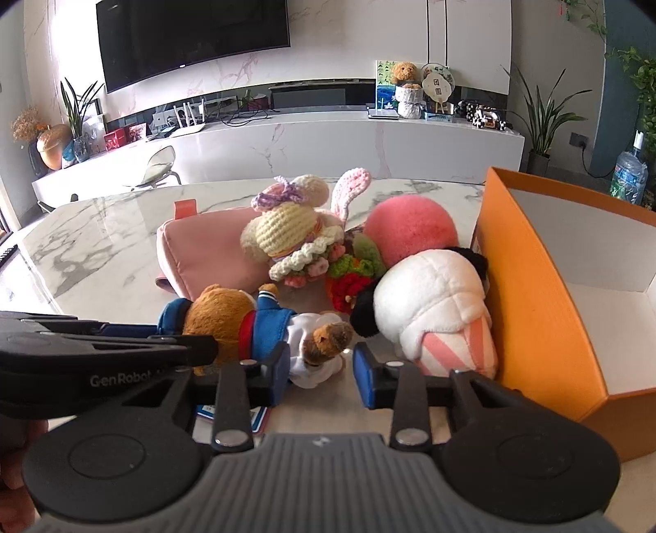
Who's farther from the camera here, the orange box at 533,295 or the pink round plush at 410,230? The pink round plush.
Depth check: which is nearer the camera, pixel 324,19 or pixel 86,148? Pixel 324,19.
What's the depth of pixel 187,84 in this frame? 141.5 cm.
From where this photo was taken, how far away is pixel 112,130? 160.6 cm.
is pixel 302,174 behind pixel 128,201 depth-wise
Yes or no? Yes.
